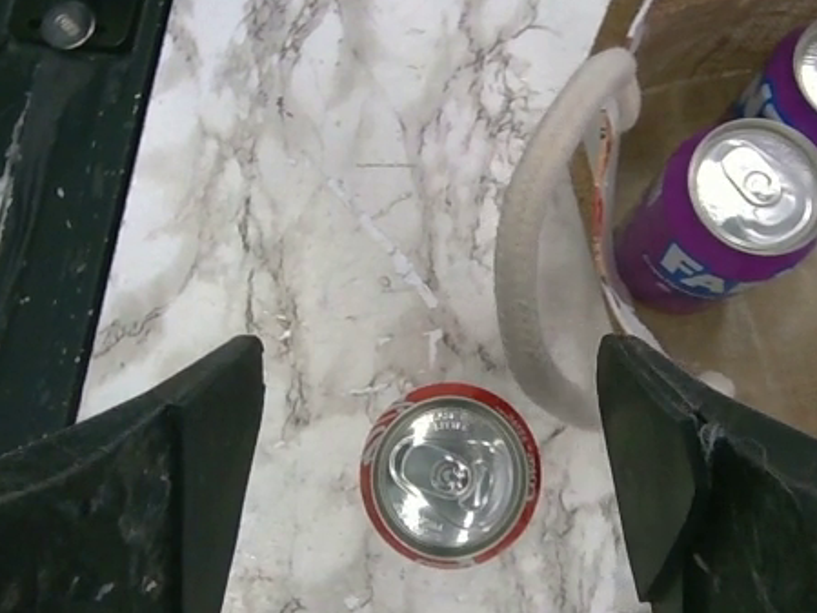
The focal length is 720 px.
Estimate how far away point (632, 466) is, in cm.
12.2
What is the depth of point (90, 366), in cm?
36.6
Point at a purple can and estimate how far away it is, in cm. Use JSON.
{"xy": [737, 210], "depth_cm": 26.6}
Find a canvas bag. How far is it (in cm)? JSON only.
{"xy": [701, 20], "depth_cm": 29.6}
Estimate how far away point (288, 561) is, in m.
0.344
